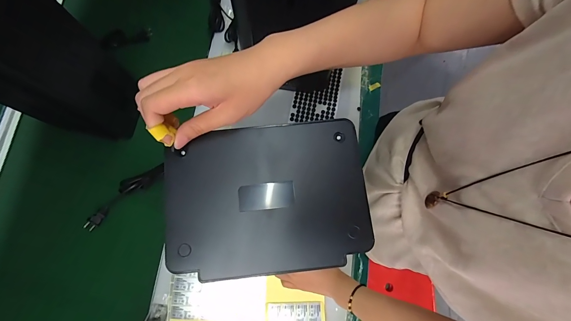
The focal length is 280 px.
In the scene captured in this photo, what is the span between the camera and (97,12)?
2.597 feet

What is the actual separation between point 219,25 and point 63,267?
638mm

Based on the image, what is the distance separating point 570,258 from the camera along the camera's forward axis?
7.14 inches

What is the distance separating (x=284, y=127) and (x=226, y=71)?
7.7 cm

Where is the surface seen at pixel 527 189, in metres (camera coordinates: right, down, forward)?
(0.180, 0.021, 0.210)

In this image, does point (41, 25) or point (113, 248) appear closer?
point (41, 25)

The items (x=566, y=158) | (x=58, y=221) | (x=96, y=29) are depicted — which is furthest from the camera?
(x=96, y=29)

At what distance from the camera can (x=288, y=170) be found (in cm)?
27.6

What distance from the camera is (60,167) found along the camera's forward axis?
637 mm

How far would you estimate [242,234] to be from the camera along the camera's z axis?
0.26m

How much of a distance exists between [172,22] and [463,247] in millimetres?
906

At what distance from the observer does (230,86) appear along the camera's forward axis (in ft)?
0.82

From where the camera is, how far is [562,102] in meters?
0.19

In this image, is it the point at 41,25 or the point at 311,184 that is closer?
the point at 311,184

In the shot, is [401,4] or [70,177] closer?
[401,4]

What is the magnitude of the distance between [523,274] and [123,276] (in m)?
0.65

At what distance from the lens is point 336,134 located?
0.29 m

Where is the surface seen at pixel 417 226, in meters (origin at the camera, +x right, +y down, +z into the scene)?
(0.157, 0.079, 0.338)

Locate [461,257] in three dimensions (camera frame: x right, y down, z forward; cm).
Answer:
(16.0, 8.8, 25.8)

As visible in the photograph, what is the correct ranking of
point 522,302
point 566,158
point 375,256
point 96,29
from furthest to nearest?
point 96,29 → point 375,256 → point 522,302 → point 566,158

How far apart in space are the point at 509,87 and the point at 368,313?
1.214 ft

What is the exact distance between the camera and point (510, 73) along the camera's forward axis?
0.22 metres

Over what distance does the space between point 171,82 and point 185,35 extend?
0.73 meters
